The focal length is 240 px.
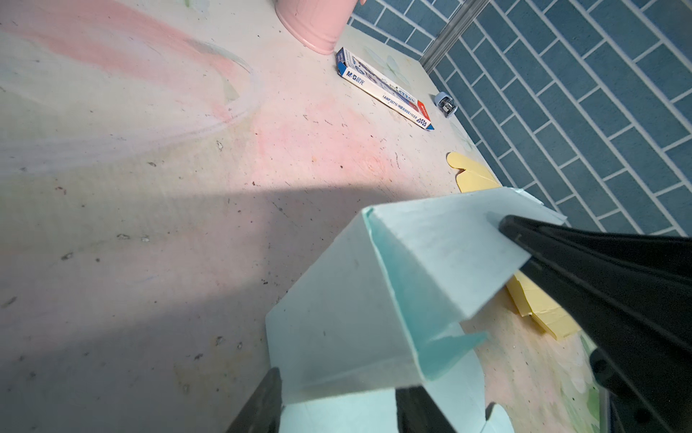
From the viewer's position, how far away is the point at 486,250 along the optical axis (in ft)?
0.279

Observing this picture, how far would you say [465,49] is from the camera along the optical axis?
64.5 centimetres

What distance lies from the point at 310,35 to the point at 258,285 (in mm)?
327

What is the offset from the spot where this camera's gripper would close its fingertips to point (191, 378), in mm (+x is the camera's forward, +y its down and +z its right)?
(22, 12, -69)

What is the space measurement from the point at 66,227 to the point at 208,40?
20.4 cm

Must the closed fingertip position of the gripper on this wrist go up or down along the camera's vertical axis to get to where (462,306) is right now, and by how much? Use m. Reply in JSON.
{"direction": "up", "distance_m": 0.035}

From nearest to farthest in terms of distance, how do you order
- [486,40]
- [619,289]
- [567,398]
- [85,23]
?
[619,289] → [85,23] → [567,398] → [486,40]

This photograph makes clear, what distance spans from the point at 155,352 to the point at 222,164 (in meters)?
0.119

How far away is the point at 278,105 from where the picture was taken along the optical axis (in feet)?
0.800

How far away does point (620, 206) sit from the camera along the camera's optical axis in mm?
499

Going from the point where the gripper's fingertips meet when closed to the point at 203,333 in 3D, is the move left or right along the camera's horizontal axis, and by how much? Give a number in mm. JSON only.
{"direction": "left", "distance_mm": 69}

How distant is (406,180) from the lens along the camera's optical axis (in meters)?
0.321

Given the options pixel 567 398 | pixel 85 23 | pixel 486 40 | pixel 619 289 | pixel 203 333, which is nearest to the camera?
pixel 619 289

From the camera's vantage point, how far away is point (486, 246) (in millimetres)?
88

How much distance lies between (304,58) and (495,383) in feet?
1.351

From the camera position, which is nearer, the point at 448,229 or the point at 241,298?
the point at 448,229

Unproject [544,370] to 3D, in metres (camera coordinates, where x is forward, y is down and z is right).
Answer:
(0.306, 0.157, 0.263)

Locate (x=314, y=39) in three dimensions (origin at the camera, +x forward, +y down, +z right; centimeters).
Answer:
(32.8, -24.9, -3.1)

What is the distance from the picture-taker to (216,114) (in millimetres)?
195

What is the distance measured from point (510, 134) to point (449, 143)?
0.805 ft

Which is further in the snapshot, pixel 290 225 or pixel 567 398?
pixel 567 398

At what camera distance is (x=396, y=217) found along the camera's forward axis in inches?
3.21

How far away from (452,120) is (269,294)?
613mm

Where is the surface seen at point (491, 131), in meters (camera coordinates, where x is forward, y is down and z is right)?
(0.636, -0.257, 0.407)

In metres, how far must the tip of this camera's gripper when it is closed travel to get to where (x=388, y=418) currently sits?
0.098

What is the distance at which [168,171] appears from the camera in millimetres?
155

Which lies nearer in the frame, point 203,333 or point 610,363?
point 610,363
